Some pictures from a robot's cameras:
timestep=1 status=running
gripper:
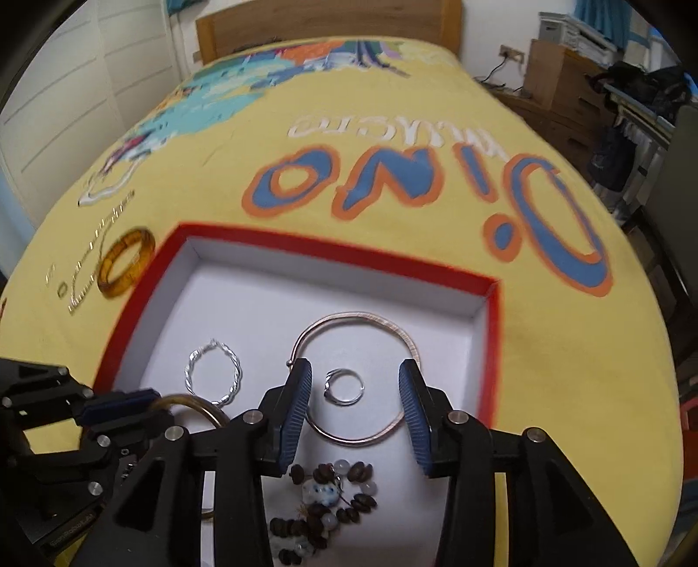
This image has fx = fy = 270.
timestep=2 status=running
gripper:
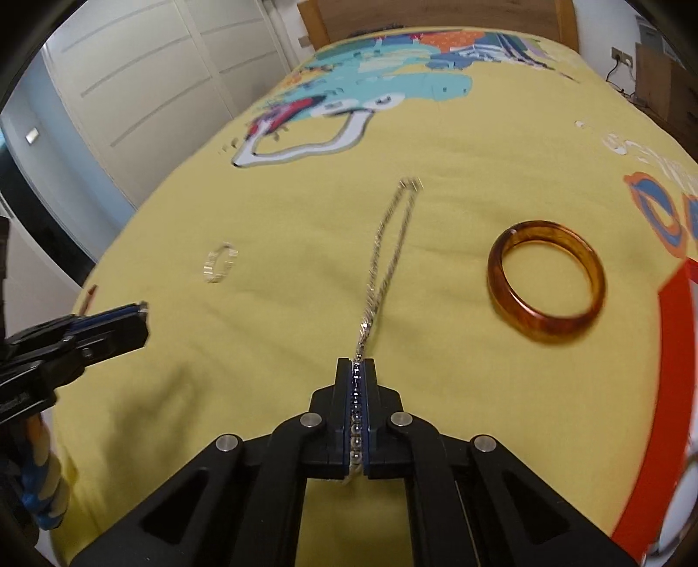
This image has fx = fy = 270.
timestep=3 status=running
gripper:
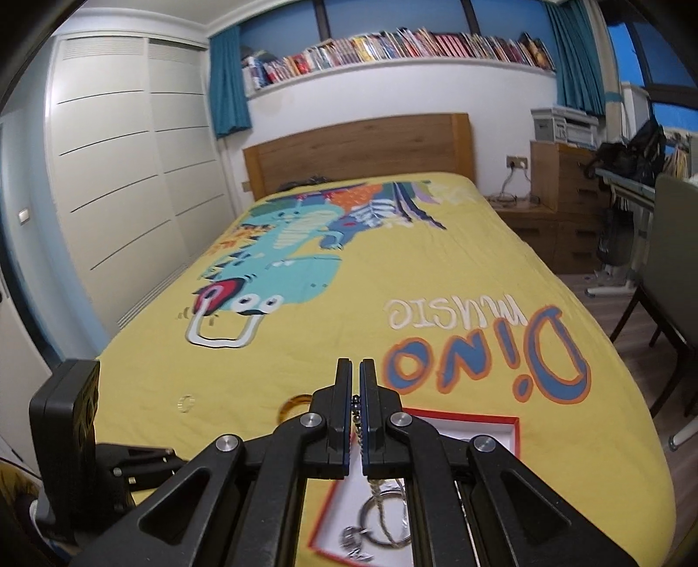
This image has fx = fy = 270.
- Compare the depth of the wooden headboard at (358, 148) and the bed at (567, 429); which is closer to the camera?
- The bed.
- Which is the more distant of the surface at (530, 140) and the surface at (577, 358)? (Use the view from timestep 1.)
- The surface at (530, 140).
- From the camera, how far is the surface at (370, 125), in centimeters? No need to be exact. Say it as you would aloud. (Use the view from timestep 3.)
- One hundred forty-six centimetres.
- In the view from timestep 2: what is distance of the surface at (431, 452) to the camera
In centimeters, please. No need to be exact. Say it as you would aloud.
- Seven centimetres.
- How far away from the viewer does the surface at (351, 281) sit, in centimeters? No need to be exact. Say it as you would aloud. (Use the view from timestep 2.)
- Sixteen centimetres.
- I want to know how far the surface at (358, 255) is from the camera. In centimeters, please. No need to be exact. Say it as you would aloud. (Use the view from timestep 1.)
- Fourteen centimetres.
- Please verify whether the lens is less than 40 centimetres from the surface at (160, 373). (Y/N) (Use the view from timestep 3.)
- N.
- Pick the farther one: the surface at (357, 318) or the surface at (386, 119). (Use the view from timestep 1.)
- The surface at (386, 119).
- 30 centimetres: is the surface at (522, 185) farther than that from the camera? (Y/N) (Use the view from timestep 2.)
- N.
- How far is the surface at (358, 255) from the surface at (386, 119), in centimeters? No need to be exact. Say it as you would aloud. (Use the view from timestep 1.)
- Twenty-nine centimetres.
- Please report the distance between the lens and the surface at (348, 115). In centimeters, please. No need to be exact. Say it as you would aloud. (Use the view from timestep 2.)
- Thirty-two centimetres.
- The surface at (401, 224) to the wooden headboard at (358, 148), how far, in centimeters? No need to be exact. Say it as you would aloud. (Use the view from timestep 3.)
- Eighty-eight centimetres.
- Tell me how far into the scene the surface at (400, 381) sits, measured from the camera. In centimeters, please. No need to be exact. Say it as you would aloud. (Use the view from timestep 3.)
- Thirty-nine centimetres.
